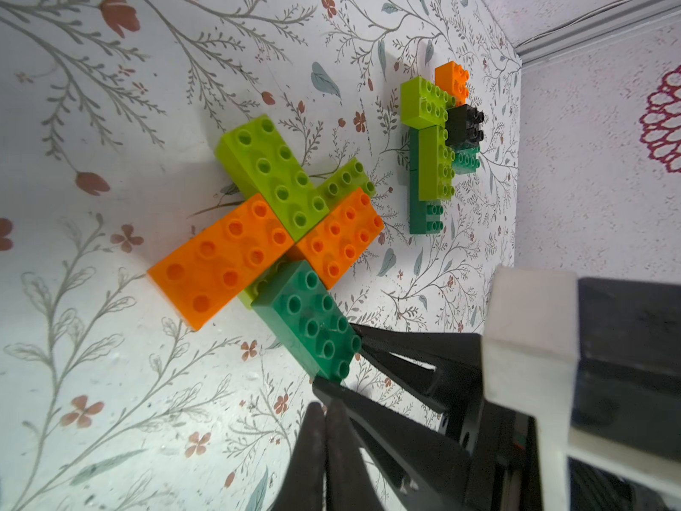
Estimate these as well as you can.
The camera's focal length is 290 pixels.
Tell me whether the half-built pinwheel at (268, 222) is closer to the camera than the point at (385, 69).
Yes.
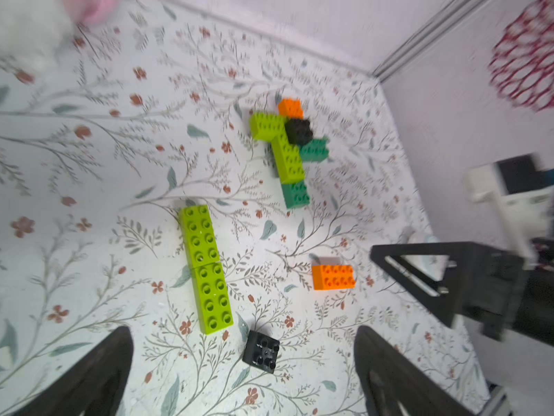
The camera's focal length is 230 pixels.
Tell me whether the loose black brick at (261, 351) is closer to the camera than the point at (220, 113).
Yes.
